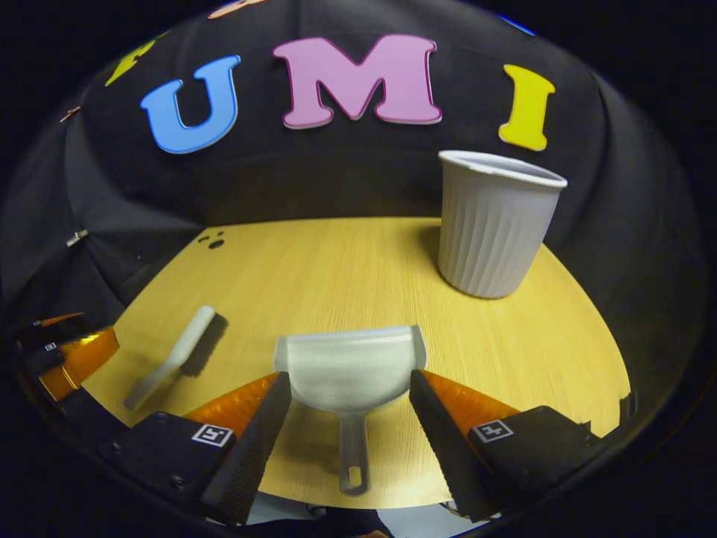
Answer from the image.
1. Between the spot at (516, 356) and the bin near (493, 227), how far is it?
20.7 cm
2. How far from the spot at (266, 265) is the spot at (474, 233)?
40.3 cm
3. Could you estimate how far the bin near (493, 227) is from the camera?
28.1 cm
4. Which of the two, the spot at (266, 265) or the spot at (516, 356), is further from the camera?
the spot at (266, 265)
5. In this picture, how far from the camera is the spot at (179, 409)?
20.3 cm
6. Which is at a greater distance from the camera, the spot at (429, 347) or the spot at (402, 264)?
the spot at (402, 264)
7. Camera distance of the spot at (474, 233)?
30.7 cm
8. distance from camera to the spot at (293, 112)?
38.9 cm
